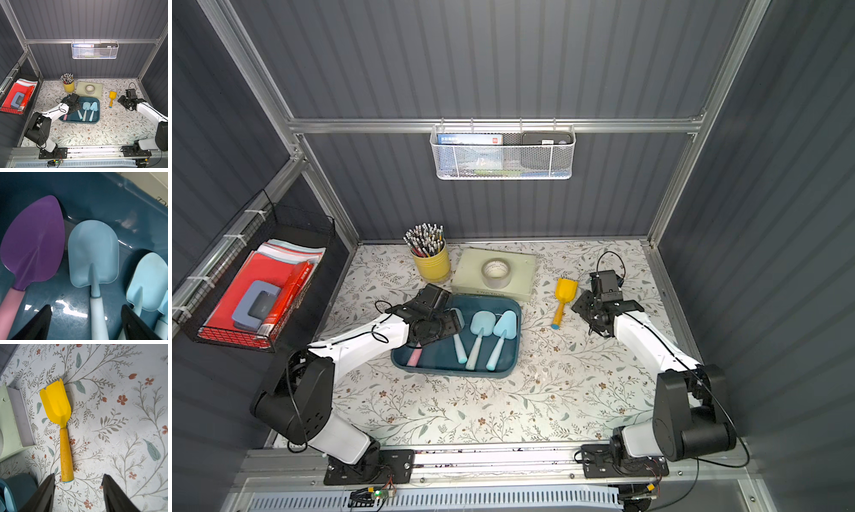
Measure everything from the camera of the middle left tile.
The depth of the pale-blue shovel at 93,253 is 13 cm.
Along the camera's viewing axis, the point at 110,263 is 13 cm out.
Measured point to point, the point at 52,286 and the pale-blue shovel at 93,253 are 7 cm apart.
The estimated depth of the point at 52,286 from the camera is 13 cm.
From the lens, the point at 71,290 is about 14 cm away.
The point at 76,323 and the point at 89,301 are 4 cm apart.
